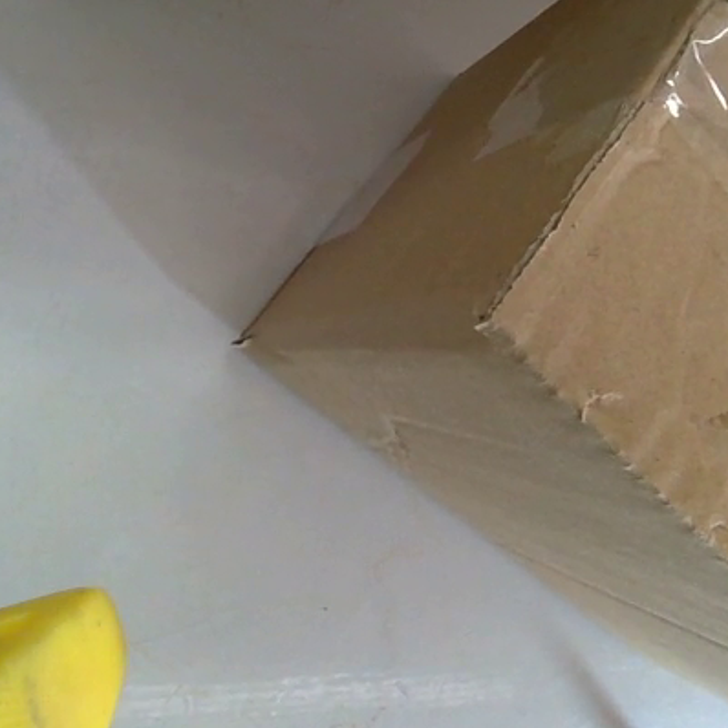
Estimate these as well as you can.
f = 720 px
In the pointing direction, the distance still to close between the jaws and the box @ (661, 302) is 1.1 in.
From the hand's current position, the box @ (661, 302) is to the right.
